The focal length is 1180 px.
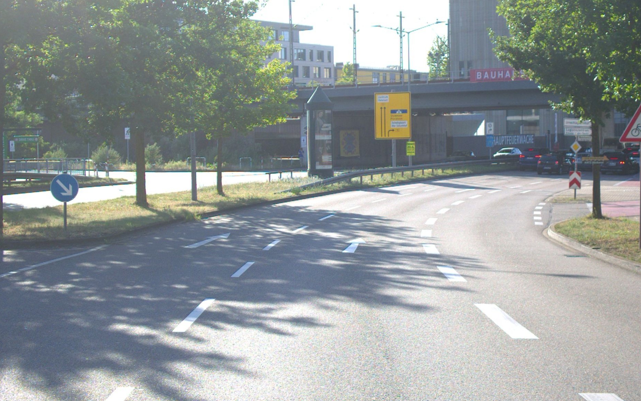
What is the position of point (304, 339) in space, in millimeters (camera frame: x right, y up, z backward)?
(-152, -1307, -11152)

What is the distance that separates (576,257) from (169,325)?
12927 millimetres

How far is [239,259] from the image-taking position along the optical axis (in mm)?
20834

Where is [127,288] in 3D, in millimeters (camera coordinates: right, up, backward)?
(-2539, -1144, -15493)

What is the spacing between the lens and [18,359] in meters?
9.68

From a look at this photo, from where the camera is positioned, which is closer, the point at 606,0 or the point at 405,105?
the point at 606,0

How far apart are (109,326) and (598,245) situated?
14.9 m

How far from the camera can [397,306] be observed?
14.1 meters

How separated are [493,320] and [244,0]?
2794 cm

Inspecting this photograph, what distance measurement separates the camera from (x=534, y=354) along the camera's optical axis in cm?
1035

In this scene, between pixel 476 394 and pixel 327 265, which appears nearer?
pixel 476 394

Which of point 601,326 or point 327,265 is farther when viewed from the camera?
point 327,265

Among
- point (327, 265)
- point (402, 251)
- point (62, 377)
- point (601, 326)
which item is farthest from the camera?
point (402, 251)

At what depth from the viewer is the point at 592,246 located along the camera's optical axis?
24662 millimetres

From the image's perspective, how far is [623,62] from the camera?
24.5 m

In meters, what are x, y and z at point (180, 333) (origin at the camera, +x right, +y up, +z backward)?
(-1.36, -1.27, -11.41)

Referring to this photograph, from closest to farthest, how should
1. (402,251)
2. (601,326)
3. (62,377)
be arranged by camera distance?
(62,377) → (601,326) → (402,251)

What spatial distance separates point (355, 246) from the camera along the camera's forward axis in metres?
24.9

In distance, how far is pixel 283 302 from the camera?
14259 mm

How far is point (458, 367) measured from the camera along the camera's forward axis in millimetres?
9746

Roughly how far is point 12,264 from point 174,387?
35.7 ft

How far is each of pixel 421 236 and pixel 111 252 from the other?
9.60m

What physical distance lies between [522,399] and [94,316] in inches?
228
